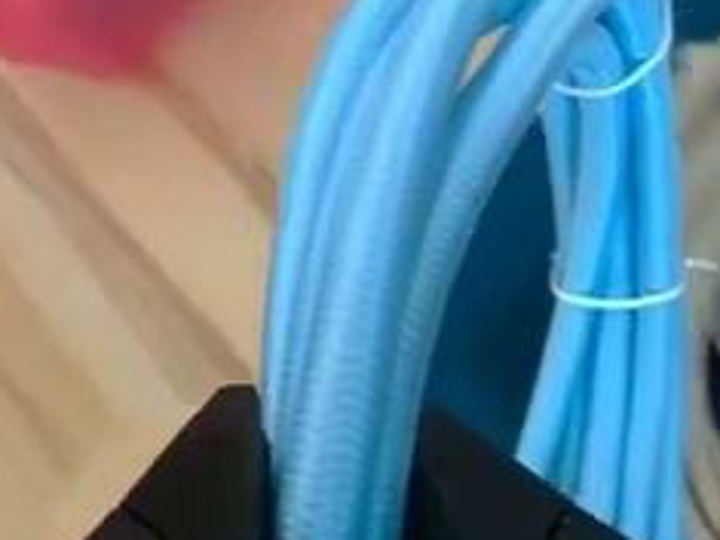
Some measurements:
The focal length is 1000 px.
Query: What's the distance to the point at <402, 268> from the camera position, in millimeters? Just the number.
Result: 86
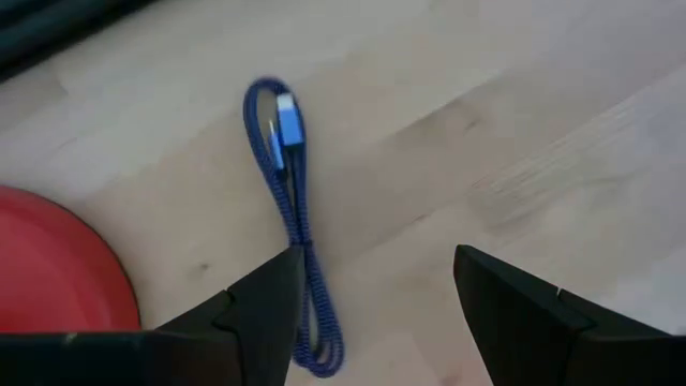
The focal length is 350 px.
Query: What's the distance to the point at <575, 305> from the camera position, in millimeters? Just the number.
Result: 68
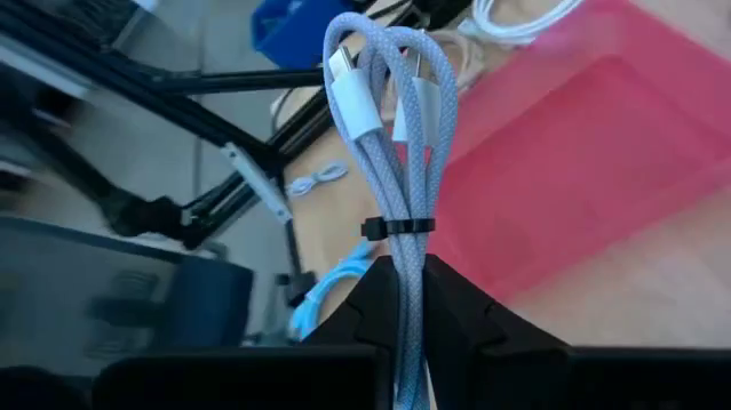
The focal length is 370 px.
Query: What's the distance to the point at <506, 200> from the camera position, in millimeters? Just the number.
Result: 368
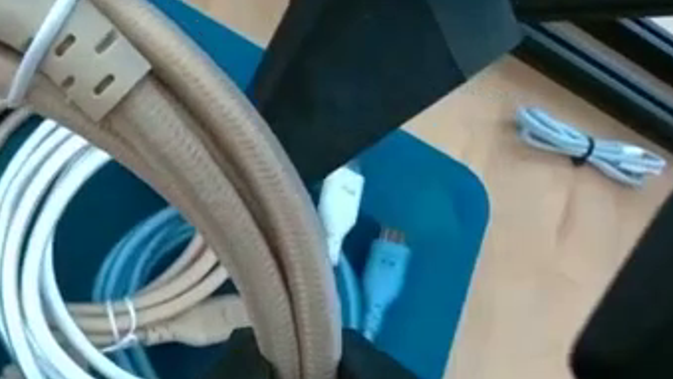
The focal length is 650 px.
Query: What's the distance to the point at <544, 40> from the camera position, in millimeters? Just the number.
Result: 440
